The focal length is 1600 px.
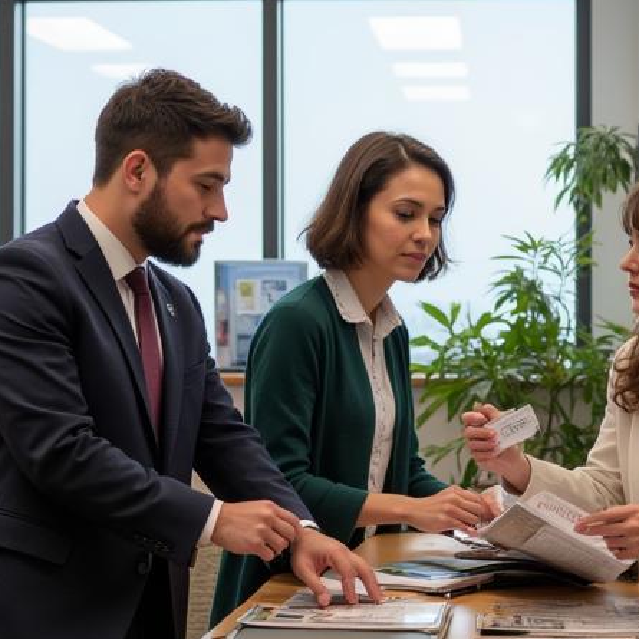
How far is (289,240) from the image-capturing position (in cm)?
625

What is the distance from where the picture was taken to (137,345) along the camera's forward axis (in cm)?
231

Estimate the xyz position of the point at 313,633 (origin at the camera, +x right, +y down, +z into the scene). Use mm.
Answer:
(-7, 416, 2128)

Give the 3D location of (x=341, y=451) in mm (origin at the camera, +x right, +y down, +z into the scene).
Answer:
(37, 227, 2759)

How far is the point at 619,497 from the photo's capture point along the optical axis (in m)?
2.80

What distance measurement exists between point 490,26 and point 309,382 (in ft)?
12.5

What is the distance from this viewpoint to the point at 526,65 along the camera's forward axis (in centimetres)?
622

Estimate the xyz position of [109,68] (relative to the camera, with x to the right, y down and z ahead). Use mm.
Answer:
(-831, -996, 6343)

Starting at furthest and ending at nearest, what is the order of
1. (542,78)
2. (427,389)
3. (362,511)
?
(542,78), (427,389), (362,511)

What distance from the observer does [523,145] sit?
245 inches

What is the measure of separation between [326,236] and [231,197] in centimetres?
345

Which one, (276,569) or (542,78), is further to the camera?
(542,78)

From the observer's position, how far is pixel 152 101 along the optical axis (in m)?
2.31

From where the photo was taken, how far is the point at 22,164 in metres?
6.31

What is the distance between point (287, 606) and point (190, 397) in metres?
0.36

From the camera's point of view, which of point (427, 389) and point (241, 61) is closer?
point (427, 389)

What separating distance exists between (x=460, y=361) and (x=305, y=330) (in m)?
2.57

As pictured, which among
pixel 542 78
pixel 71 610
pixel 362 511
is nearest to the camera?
pixel 71 610

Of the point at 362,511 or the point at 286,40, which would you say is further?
the point at 286,40

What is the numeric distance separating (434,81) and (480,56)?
203 millimetres

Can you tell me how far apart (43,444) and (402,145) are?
3.36 ft

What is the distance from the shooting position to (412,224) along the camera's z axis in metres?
2.81

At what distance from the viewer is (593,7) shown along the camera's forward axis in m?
6.04
